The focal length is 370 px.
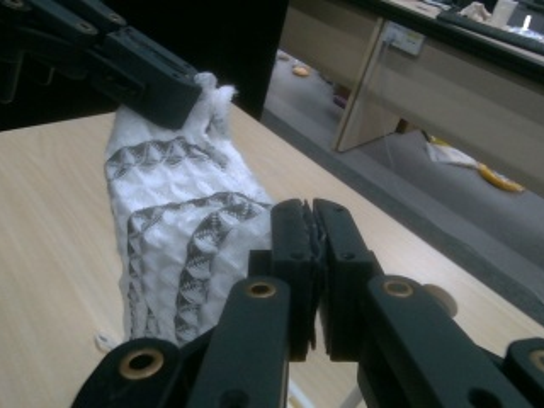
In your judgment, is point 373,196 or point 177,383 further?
point 373,196

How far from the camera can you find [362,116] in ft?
6.158

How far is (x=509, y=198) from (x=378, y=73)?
1.059 meters

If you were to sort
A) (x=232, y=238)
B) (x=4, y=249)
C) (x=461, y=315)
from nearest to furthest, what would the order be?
(x=232, y=238)
(x=4, y=249)
(x=461, y=315)

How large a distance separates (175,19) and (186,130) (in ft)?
4.021

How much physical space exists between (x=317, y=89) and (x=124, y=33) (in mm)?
2563

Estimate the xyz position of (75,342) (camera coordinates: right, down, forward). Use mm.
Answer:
(-171, 121, 321)

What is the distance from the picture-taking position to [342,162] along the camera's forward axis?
1.907 m

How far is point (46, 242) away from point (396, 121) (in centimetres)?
210.5

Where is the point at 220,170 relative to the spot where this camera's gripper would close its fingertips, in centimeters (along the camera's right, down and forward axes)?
(-3.0, -2.0, 4.1)

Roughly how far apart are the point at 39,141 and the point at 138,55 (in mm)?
463

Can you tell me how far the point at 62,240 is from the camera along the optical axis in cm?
39.9

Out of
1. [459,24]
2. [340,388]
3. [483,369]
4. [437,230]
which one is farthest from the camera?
[437,230]

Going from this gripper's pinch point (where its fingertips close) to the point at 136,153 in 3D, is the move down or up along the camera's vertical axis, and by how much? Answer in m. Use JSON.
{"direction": "up", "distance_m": 0.027}

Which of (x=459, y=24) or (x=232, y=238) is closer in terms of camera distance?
(x=232, y=238)

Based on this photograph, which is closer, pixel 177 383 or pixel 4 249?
pixel 177 383

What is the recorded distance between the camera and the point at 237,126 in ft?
2.182

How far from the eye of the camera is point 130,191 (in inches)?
5.58

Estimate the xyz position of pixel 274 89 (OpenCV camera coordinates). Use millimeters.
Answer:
(18, -755, 2430)

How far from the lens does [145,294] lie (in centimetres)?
12.2

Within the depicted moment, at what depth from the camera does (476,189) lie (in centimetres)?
202.6

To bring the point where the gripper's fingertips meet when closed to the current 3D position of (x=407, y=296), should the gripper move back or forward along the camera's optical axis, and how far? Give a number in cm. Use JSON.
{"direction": "back", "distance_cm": 4.8}

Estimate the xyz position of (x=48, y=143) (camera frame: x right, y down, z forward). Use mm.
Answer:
(-314, -85, 517)

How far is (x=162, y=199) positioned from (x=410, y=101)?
1.679 meters

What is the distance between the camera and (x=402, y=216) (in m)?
1.672

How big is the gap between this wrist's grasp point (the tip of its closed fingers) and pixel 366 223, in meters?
0.439

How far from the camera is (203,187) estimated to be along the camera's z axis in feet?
0.476
